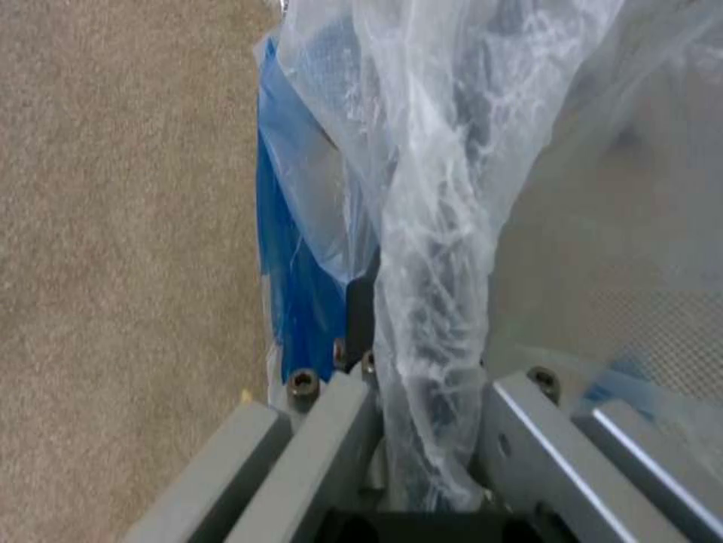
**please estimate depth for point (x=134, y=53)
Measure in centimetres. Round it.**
I'd say 35 centimetres.

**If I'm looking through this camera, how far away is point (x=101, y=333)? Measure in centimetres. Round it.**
It's about 35 centimetres away.

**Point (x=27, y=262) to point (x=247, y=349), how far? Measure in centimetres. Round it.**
20 centimetres or so.

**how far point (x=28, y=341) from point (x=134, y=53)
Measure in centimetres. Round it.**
Approximately 22 centimetres.

